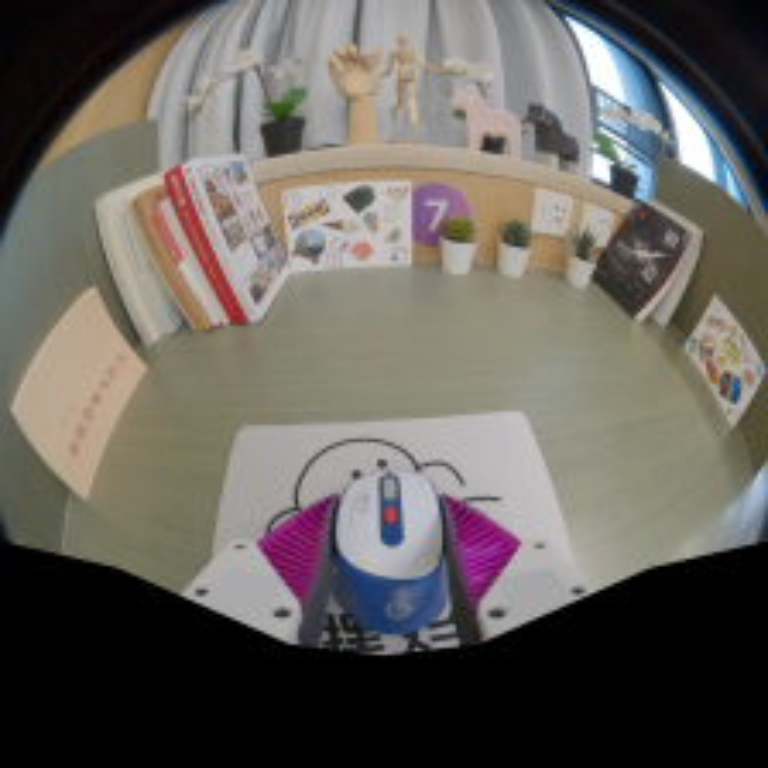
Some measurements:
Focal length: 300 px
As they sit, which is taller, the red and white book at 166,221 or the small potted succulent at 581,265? The red and white book
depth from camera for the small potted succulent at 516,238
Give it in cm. 42.8 cm
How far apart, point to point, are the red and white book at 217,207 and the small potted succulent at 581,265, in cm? 58.5 cm
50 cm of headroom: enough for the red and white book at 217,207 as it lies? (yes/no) Yes
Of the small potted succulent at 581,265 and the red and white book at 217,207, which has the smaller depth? The red and white book
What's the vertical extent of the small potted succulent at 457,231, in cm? 9.0 cm
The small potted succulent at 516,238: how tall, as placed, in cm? 9.4 cm
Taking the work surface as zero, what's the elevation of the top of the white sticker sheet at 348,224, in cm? 13.3 cm
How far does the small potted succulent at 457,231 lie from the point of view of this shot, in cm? 42.5 cm
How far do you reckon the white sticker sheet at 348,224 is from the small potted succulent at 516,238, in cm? 28.1 cm
